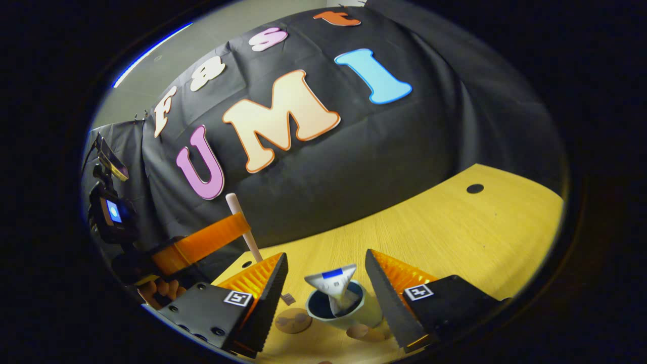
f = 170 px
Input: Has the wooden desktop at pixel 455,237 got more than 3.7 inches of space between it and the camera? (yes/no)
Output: yes
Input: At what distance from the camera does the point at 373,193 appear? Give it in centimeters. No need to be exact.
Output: 52 centimeters
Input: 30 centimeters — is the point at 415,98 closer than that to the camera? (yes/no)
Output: no
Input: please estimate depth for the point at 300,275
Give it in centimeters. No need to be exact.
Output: 34 centimeters
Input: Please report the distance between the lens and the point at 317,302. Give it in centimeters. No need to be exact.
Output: 15 centimeters
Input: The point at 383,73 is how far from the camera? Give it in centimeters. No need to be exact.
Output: 41 centimeters
